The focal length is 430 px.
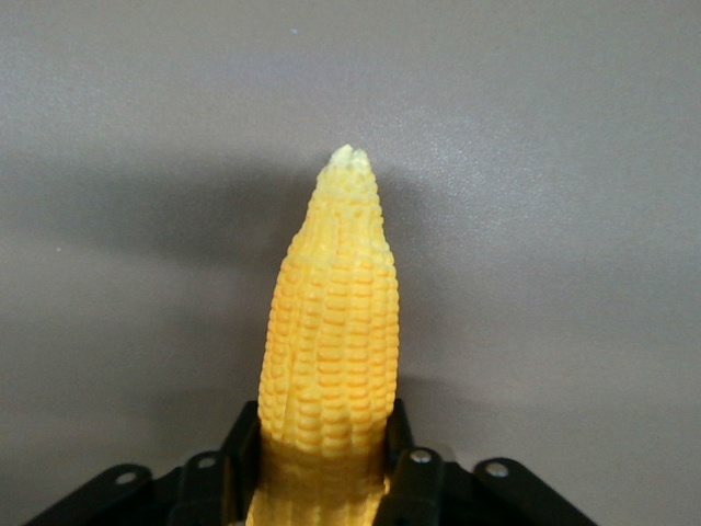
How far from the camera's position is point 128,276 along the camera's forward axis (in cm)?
15.6

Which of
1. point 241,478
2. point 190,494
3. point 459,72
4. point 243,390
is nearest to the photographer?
point 190,494

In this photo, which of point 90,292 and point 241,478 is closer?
point 241,478

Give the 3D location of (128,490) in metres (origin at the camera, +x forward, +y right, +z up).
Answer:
(0.102, -0.054, -0.055)

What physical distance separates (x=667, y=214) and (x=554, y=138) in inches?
1.95

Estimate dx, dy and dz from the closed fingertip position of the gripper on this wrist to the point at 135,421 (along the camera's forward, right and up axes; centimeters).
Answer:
(0.2, -7.5, -0.2)

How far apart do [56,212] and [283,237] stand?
0.083 meters

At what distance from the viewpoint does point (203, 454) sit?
0.117 m

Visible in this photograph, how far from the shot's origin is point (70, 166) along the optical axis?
150 mm

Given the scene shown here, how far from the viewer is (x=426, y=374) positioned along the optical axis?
0.528 ft

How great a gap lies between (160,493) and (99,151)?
4.50 inches

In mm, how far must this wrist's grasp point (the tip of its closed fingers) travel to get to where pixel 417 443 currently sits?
38

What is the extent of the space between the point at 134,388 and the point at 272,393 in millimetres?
71

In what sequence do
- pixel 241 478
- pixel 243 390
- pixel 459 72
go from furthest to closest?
pixel 243 390
pixel 459 72
pixel 241 478

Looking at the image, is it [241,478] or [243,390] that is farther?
[243,390]

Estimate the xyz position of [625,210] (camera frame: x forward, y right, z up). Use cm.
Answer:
(14.9, 9.7, 1.9)

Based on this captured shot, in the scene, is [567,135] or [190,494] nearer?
[190,494]

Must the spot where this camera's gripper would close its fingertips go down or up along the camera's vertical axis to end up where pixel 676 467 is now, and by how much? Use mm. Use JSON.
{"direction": "down", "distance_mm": 20}

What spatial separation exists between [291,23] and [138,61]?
0.178 ft

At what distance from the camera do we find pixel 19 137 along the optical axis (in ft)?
0.487

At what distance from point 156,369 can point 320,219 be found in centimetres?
9.2

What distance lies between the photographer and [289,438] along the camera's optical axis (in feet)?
0.405

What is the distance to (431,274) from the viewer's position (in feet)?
0.506

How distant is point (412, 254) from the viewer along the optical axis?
153 mm

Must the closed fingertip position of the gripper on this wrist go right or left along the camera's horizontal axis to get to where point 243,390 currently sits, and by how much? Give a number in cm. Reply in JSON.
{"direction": "left", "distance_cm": 3.2}

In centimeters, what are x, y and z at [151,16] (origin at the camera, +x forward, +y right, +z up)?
(14.1, -6.8, 8.3)

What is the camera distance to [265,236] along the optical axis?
153mm
